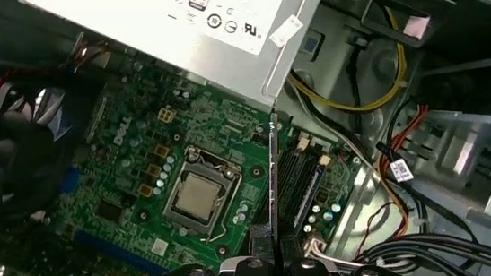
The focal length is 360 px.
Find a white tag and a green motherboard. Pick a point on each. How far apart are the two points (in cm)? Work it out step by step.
White tag: pixel (400, 168), depth ~ 22.2 cm
Green motherboard: pixel (167, 182), depth ~ 30.7 cm
Difference in the image plane ~ 16.8 cm
Depth difference = 30.7 - 22.2 = 8.5 cm
Distance = sqrt(difference in the image plane**2 + depth difference**2) = sqrt(16.8**2 + 8.5**2) = 18.8 cm
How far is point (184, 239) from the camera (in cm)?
30.7
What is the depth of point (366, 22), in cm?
16.4
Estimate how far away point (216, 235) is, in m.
0.305
